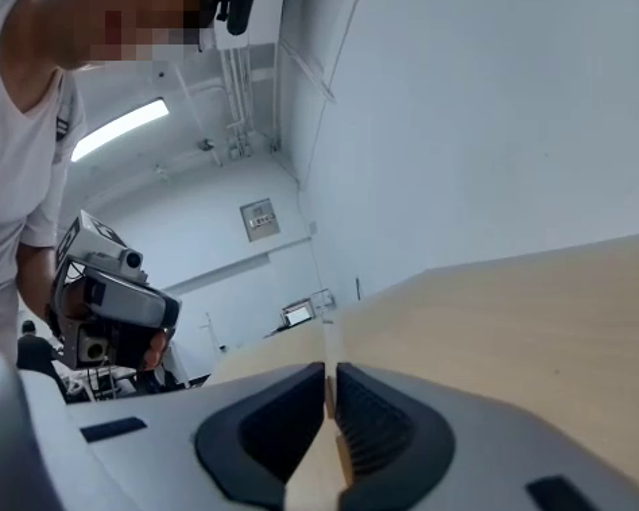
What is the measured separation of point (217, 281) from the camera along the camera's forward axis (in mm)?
2630

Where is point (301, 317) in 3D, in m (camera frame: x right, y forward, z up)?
(-0.227, 2.429, -0.763)

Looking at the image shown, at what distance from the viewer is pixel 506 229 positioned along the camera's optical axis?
20.07 inches

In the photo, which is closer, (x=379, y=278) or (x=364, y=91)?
(x=364, y=91)

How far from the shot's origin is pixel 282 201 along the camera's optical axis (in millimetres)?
2858

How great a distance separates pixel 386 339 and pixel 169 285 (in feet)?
9.987

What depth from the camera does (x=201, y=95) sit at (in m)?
1.777

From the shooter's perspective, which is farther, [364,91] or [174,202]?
[174,202]

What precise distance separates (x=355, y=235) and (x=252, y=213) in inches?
67.63

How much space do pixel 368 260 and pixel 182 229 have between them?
2.556m

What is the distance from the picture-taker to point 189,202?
263.3 cm

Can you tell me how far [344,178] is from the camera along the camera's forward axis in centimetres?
151.0

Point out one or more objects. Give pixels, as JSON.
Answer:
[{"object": "card", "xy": [328, 328]}]

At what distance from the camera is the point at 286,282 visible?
277.1 centimetres

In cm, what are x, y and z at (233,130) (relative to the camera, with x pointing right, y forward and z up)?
(-111.9, 235.0, 164.4)

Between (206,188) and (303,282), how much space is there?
1968 millimetres

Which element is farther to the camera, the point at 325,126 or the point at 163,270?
the point at 163,270

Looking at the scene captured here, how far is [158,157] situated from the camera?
2243 mm
